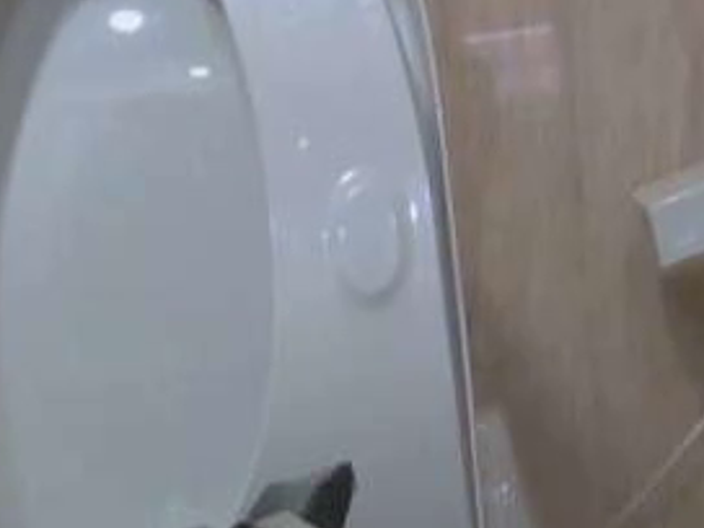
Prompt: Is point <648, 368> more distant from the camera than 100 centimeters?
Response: No

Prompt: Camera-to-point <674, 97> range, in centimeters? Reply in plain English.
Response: From the viewpoint of this photo, point <674, 97> is 66.6 centimeters away.

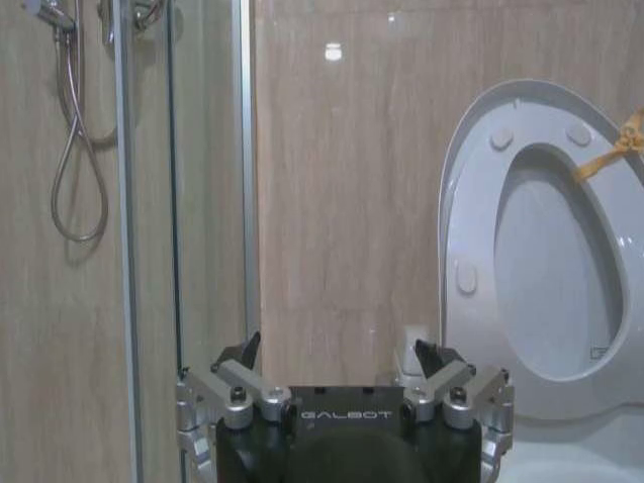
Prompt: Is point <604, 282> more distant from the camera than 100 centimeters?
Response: No

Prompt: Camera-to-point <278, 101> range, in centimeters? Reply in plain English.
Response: From the viewpoint of this photo, point <278, 101> is 87.4 centimeters away.

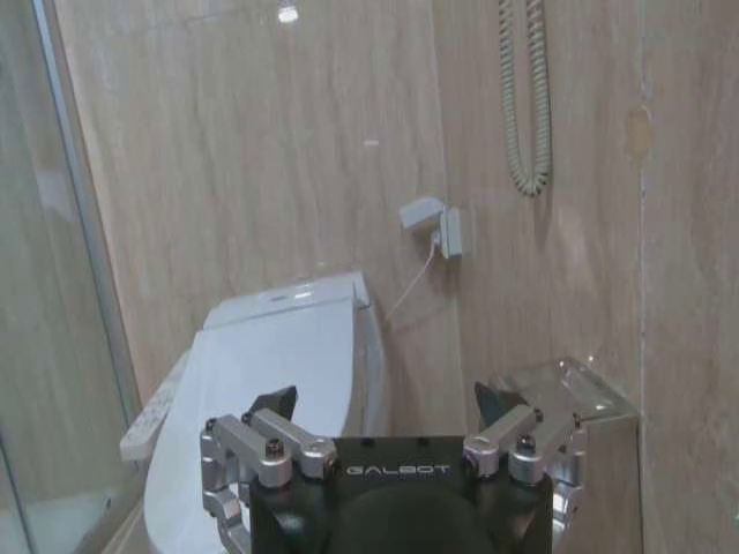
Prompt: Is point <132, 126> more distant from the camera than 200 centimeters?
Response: No

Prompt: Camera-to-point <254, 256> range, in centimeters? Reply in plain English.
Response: From the viewpoint of this photo, point <254, 256> is 111.5 centimeters away.

